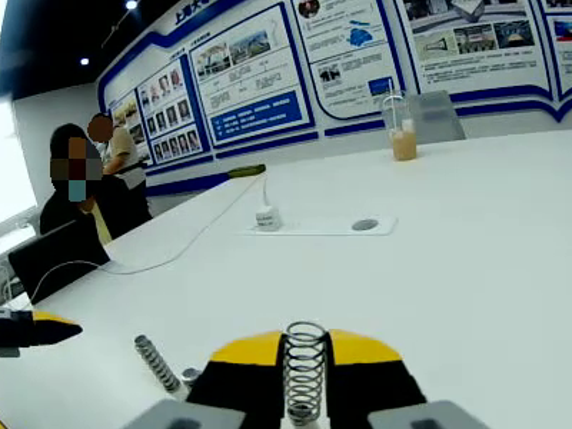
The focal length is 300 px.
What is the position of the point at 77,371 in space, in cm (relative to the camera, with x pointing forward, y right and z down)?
(25.1, -24.3, 18.6)

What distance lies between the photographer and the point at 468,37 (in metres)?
1.426

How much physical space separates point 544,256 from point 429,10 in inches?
77.88

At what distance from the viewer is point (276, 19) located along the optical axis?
6.734ft

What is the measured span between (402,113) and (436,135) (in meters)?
0.979

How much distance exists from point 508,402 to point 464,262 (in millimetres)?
179

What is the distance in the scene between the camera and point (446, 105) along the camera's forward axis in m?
1.409

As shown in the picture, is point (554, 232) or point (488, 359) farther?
point (554, 232)

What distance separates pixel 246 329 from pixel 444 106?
5.332 feet

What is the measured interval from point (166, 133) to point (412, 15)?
2.900 metres

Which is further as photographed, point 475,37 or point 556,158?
point 475,37

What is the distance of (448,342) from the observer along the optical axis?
7.55 inches

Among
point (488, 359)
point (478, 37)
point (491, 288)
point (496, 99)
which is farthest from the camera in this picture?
point (496, 99)

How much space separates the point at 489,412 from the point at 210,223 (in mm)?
635

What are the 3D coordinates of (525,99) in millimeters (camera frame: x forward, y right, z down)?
(1394, 1563, -728)

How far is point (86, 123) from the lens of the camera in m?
3.897

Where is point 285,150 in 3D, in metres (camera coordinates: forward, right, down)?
(2.569, -0.009, -0.551)

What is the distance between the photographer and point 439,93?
4.695ft

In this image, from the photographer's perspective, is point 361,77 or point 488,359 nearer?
point 488,359

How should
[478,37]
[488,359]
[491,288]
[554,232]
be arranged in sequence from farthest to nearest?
[478,37] → [554,232] → [491,288] → [488,359]

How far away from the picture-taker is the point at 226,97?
263.8 cm

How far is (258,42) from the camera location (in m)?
2.230

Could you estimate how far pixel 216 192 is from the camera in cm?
100.3
